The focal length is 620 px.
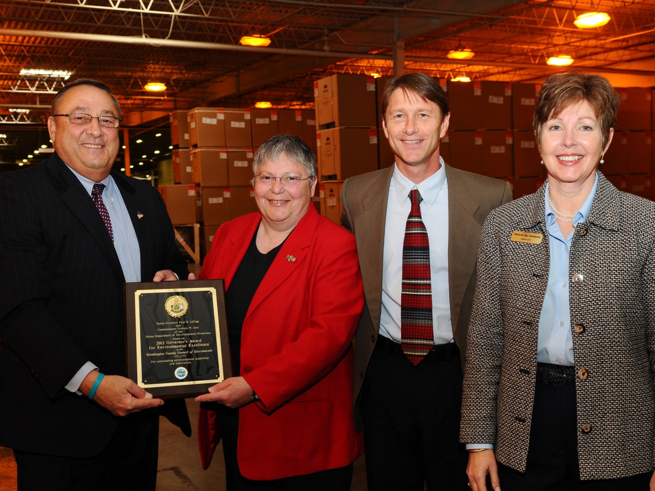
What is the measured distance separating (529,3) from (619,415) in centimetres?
1004

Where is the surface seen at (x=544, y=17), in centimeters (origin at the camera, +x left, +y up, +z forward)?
(-404, 425, 1143)

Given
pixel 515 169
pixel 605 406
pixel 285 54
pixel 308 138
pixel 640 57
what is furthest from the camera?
pixel 640 57

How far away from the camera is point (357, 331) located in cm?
219

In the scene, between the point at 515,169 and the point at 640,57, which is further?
the point at 640,57

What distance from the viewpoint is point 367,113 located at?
757 cm

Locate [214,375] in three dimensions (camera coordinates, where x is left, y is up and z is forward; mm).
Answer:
(336, -387, 1848)

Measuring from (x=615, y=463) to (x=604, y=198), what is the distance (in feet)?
2.13

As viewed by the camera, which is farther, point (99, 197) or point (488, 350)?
point (99, 197)

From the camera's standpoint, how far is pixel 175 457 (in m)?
3.83

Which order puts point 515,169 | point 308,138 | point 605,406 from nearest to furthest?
point 605,406 → point 515,169 → point 308,138

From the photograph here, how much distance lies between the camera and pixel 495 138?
807 centimetres

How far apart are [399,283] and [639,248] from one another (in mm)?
813

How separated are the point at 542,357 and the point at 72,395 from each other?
4.45 feet

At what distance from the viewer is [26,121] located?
910 inches

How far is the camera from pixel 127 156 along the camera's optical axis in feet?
78.2

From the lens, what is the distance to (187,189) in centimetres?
1136

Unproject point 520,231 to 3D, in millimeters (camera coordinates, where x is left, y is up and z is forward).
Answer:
(-516, 38, 1643)

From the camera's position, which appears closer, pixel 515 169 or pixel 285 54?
pixel 515 169

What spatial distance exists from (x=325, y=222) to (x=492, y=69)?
16929mm

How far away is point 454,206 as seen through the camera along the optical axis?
2104mm

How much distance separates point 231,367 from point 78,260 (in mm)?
561

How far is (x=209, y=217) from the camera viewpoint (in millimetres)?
10350
